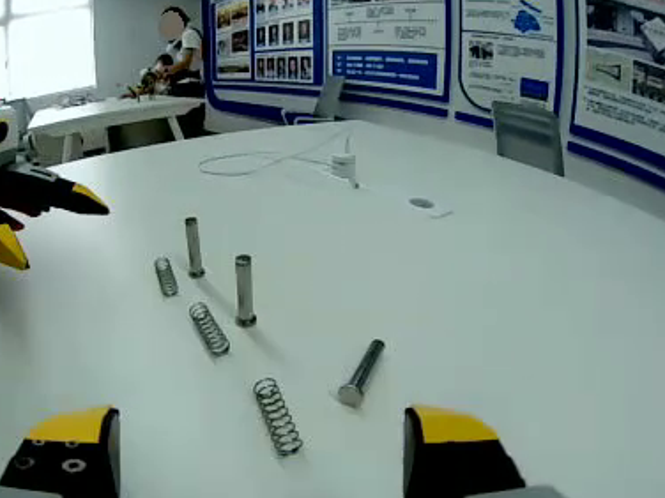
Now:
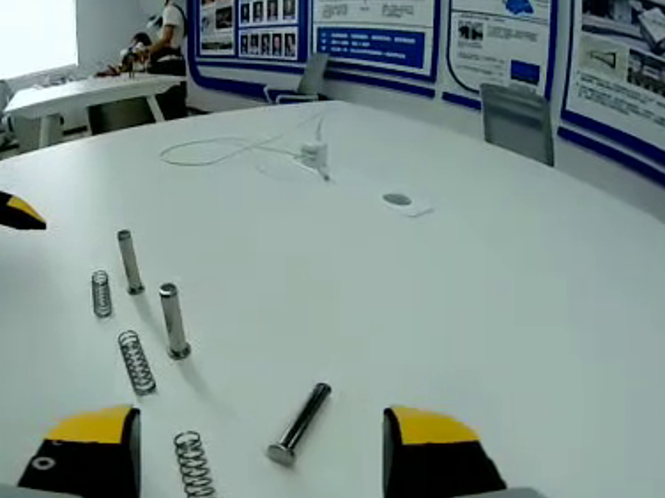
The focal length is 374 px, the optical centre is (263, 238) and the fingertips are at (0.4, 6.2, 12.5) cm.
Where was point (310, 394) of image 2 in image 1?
[368, 348]
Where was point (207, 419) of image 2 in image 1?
[279, 372]
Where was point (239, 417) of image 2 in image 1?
[306, 371]
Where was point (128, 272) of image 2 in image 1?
[191, 257]
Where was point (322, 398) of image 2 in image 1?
[378, 351]
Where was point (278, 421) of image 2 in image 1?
[341, 371]
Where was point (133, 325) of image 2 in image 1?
[202, 299]
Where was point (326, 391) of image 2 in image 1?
[380, 346]
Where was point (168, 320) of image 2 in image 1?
[240, 290]
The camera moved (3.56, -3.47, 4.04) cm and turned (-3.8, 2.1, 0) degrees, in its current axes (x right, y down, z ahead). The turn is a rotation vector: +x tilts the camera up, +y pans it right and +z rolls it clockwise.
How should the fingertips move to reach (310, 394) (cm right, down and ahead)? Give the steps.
Same point in image 1: (368, 348)
Lens distortion: small
With the camera's turn undone = (368, 348) rotated by (3.8, -2.1, 0) degrees = (352, 321)
Parallax in y = 321 - 394 = -73 px
Pixels from centre = 321 - 238 = 83 px
Depth = (focal length * move down - pixels from centre * move ahead) / parallax = (374 * (-3.47) - 83 * 4.04) / (-73) = (-1297.78 - 335.32) / (-73) = -1633.1 / (-73) = 22.4 cm
Right of the camera ≈ 3.0 cm
Down from the camera ≈ 10.0 cm
Offset = (right, down, depth) - fingertips = (3.0, 10.0, 22.4) - (0.4, 6.2, 12.5) = (2.6, 3.8, 9.9) cm
Would closing now pinch that exact spot? no
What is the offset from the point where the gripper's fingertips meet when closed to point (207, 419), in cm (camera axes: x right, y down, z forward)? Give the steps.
Same point in image 1: (279, 372)
Lens distortion: too large to triangulate
Depth by eye ≈ 20.7 cm
Right of the camera ≈ -3.4 cm
Down from the camera ≈ 11.0 cm
Offset = (right, down, depth) - fingertips = (-3.4, 11.0, 20.7) - (0.4, 6.2, 12.5) = (-3.8, 4.8, 8.2) cm
Would closing now pinch that exact spot? no
